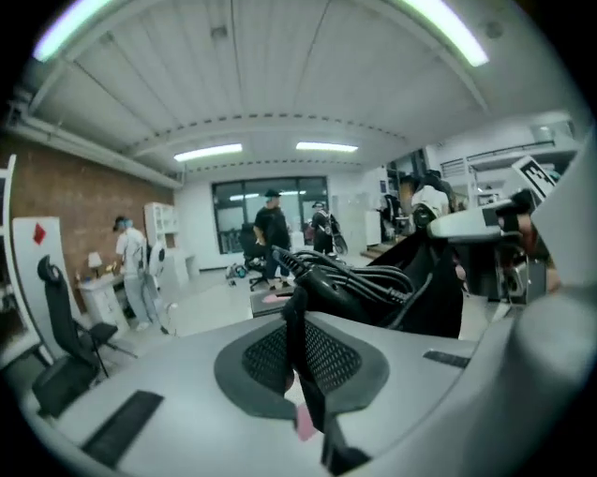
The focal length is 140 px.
The spot at 238,221 is at a depth of 3.83m.
Straight-line distance, the spot at 292,187 to the spot at 331,143: 1.96m.
Seen from the camera, the spot at 262,361 lies at a depth of 0.07m.
The spot at 217,275 appears at a camera distance of 3.20m.
